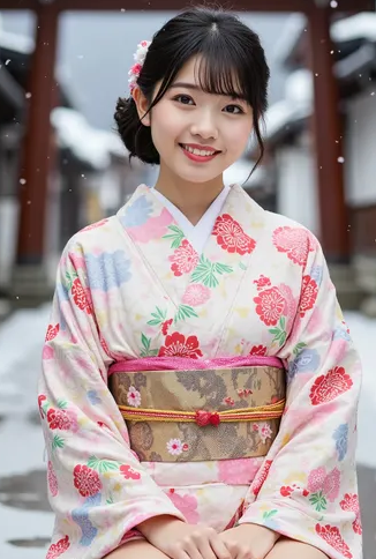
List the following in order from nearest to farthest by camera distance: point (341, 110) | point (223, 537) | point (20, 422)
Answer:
1. point (223, 537)
2. point (20, 422)
3. point (341, 110)

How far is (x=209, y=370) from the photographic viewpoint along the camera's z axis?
101 inches

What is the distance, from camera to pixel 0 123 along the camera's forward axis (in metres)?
17.7

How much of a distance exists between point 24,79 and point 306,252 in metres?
14.2

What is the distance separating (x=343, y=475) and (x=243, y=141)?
92 cm

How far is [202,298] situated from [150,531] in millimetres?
595

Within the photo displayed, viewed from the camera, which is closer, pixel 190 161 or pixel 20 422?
pixel 190 161

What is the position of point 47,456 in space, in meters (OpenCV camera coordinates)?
(-0.37, 0.46, 2.64)

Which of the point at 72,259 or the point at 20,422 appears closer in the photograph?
the point at 72,259

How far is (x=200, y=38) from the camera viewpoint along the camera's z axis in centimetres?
258

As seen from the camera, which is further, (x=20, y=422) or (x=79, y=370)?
(x=20, y=422)

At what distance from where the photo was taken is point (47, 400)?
2600 mm

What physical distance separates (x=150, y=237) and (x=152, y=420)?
1.61ft

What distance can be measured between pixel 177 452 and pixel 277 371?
35 cm

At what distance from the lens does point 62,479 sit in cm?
257

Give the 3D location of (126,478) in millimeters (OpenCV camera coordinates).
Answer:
(-152, 490, 2474)

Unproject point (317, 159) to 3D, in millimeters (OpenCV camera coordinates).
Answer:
(1691, -1555, 12878)

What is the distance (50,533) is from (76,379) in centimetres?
154

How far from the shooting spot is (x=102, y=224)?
108 inches

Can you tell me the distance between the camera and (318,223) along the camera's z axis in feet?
43.2

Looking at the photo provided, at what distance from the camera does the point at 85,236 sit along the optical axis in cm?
271

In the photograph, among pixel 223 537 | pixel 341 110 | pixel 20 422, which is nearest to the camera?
pixel 223 537

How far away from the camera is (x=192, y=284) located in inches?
103
